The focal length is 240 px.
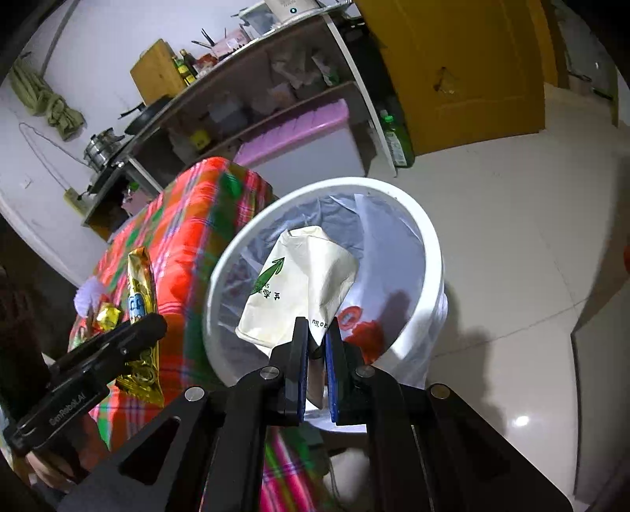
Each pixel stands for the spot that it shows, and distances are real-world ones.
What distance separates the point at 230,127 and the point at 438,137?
38.60 inches

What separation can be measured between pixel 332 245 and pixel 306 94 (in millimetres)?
1080

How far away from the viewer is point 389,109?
0.822 meters

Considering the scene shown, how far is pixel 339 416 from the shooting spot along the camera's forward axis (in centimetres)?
6.5

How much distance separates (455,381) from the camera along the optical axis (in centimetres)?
45.3

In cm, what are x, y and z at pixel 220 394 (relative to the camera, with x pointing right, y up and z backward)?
(-3.2, -4.5, -7.1)

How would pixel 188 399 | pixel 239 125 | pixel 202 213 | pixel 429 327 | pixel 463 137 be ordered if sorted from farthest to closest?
pixel 239 125
pixel 463 137
pixel 202 213
pixel 429 327
pixel 188 399

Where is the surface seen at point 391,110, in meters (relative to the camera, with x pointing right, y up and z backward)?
(0.323, 0.639, -0.823)

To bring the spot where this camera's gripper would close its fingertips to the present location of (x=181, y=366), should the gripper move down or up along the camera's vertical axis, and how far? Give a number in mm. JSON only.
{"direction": "down", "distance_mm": 52}

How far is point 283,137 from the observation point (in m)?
0.882

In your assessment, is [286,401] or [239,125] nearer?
[286,401]

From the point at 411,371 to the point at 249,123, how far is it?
4.021ft

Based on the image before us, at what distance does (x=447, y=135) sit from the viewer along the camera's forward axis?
835 mm

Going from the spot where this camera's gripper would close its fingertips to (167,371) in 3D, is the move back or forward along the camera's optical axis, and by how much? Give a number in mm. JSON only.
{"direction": "forward", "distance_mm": 36}

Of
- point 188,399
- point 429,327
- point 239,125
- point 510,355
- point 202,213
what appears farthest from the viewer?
point 239,125

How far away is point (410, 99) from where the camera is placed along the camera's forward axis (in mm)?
735

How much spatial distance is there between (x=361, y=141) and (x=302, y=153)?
512mm

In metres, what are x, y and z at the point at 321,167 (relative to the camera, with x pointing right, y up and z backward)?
(0.032, 0.403, -0.957)

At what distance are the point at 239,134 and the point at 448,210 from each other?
0.991 meters

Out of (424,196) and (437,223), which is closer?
(437,223)

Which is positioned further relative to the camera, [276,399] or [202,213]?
[202,213]

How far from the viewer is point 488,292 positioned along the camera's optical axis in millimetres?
533

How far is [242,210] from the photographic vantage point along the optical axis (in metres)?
0.408

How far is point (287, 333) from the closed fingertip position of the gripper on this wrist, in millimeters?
20

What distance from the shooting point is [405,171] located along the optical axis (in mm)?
933

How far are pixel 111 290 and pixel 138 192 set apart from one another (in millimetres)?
876

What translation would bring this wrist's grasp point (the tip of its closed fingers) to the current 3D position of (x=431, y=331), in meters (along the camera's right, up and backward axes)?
(0.077, -0.008, -0.013)
